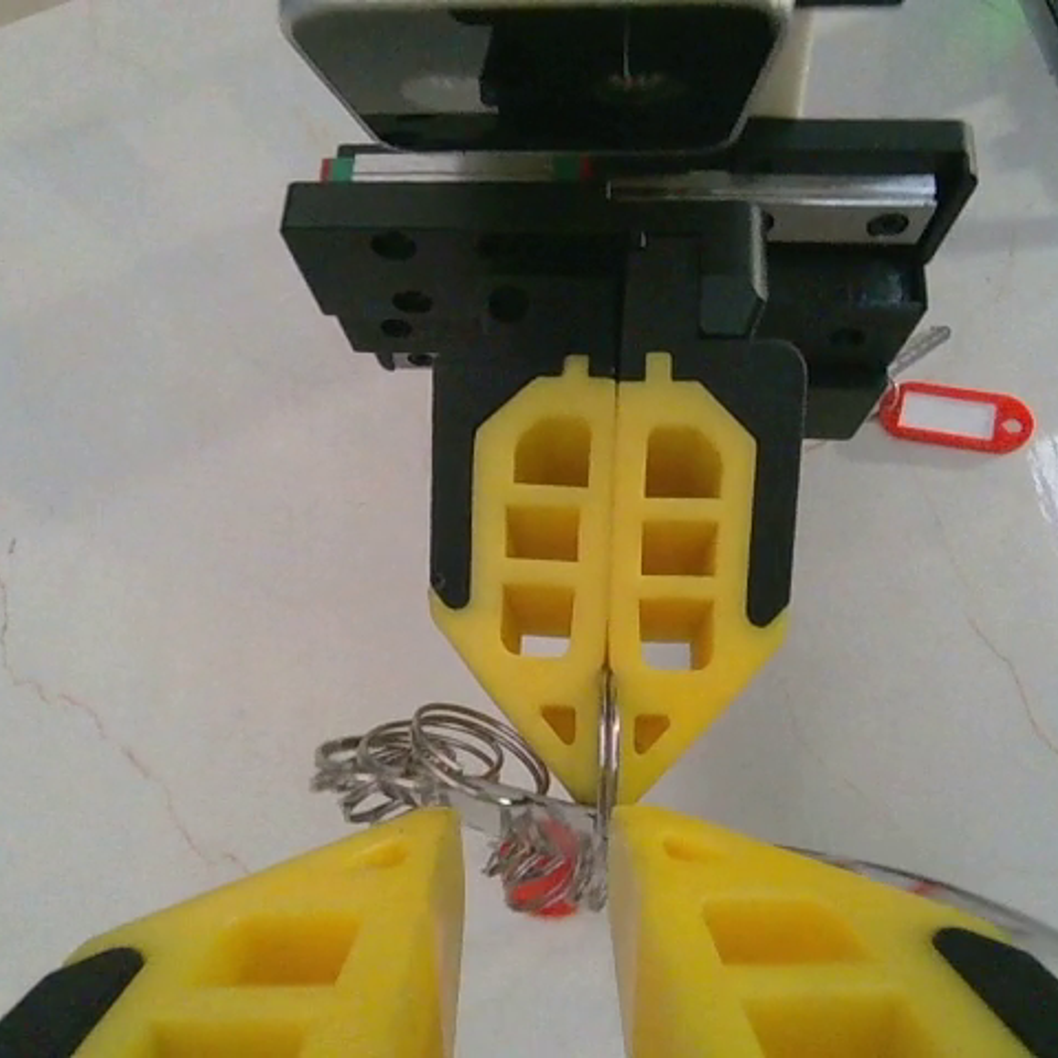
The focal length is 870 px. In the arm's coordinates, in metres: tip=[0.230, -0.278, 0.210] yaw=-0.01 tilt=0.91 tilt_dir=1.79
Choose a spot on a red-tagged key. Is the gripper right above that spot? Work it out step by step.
Red-tagged key: at (975, 419)
Going straight down, the gripper lands at: (721, 897)
Offset right in the image ≈ 0.102 m
Offset up in the image ≈ 0.148 m
Image right, in the arm's axes = (cos(yaw), sin(yaw)) = (cos(-0.01), sin(-0.01)) = (1.000, -0.010)
Image up, in the arm's axes = (-sin(yaw), cos(yaw)) = (0.010, 1.000)
Move = offset right * image right + offset up * image up = 0.102 * (1.000, -0.010) + 0.148 * (0.010, 1.000) = (0.103, 0.147) m
Goal = tip + move = (0.230, -0.278) + (0.103, 0.147) = (0.333, -0.131) m
Distance to move = sqrt(0.103^2 + 0.147^2) = 0.179 m
Lined up (within 0.02 m)? 0.179 >= 0.02, so no
